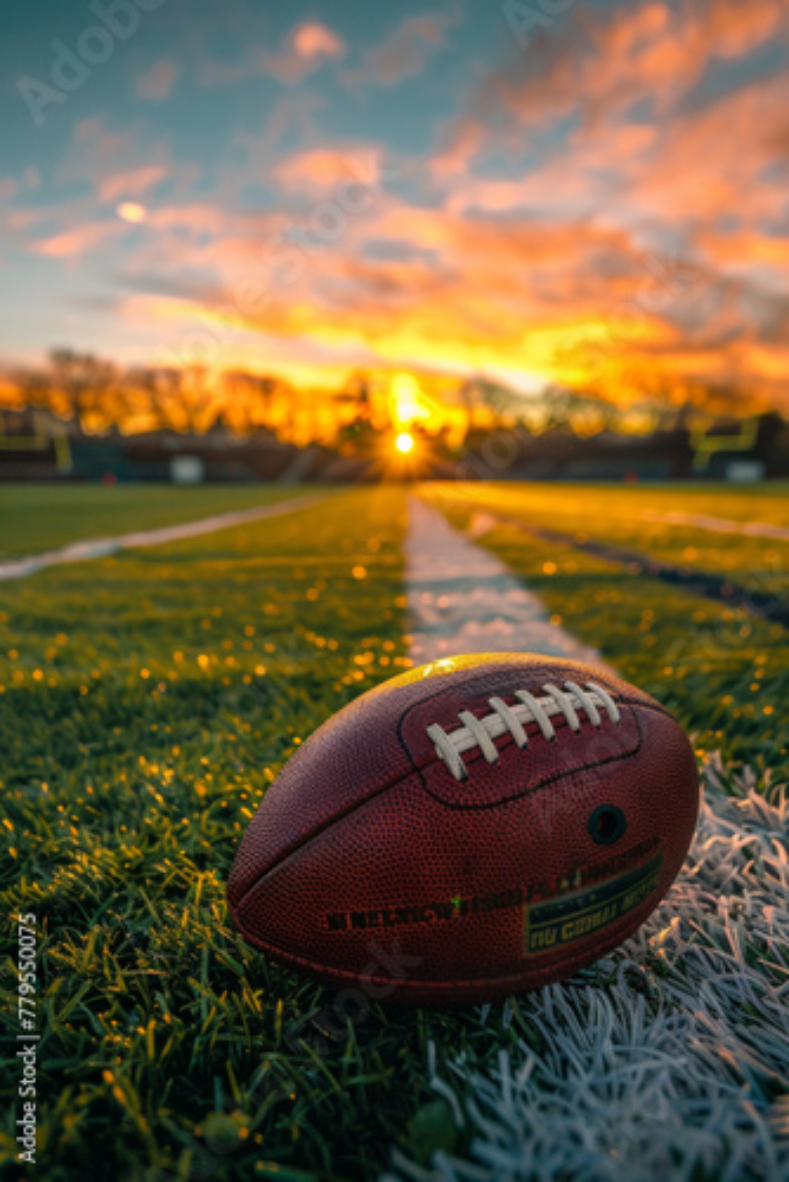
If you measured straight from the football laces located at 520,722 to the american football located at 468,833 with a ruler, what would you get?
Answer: ~6.6 centimeters
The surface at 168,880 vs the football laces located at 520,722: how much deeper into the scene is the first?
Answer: ~7.2 centimeters
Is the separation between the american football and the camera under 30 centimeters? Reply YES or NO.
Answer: NO
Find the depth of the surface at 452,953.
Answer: ~37.9 centimeters
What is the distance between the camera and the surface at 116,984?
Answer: ~40.2 centimeters
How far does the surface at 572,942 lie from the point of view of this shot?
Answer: ~39.3 centimeters
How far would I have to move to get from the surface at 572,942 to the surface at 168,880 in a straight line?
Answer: ~25.2 centimeters
